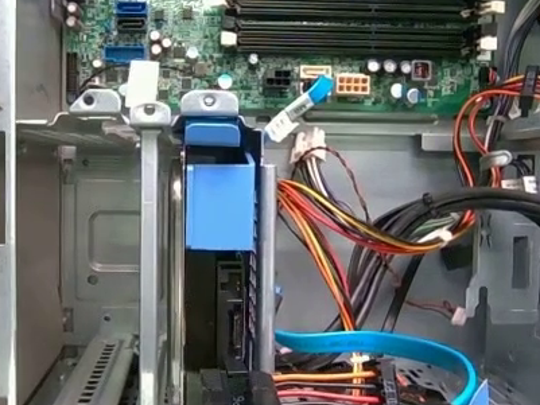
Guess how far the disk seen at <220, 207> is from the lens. 162 millimeters
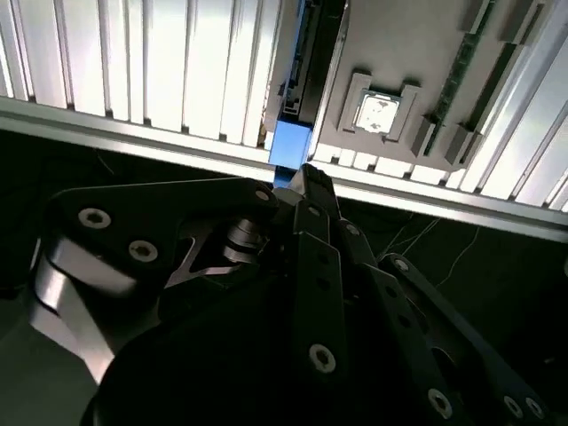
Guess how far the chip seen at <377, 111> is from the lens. 322 millimeters
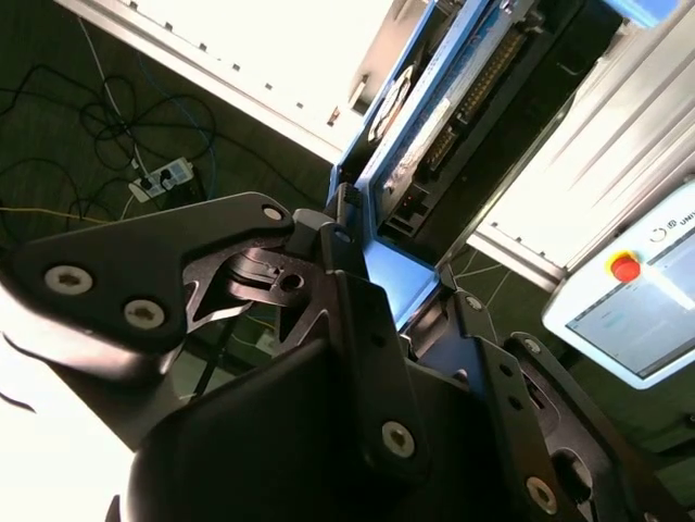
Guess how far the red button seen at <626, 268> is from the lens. 497 millimeters
